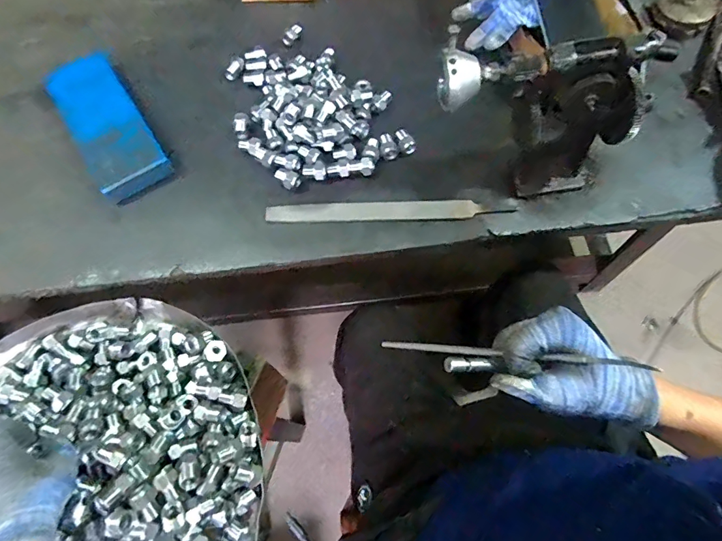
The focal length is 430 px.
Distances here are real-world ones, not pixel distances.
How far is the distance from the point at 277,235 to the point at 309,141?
130 mm

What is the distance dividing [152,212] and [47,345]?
0.197m

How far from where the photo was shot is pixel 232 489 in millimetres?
442

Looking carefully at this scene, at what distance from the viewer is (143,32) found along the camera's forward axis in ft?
2.210

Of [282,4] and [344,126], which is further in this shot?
[282,4]

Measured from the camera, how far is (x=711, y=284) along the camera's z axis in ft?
3.288

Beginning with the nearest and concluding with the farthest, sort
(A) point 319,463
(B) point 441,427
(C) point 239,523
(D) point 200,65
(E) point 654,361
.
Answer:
1. (C) point 239,523
2. (B) point 441,427
3. (D) point 200,65
4. (A) point 319,463
5. (E) point 654,361

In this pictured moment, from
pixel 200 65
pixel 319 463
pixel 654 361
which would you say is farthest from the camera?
pixel 654 361

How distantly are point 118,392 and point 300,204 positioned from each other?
302 millimetres

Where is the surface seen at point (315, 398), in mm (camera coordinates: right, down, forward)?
(-107, 302, 1017)

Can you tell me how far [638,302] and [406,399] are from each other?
81.4 cm

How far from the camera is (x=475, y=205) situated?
521mm

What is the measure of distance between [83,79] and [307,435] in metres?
0.790

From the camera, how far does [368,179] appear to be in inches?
21.28

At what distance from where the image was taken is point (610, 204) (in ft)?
1.724

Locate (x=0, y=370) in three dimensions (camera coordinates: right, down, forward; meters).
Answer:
(-0.422, 0.117, 0.509)

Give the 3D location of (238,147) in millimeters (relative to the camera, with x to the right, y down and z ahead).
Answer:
(-161, -161, 569)

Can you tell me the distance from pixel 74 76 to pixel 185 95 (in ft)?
0.491

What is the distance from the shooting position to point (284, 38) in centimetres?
65.0

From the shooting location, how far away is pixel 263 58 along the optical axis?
2.054 feet

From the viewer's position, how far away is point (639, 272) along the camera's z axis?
1.033 m

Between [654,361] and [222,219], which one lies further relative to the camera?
[654,361]

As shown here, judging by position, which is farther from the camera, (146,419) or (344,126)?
(344,126)
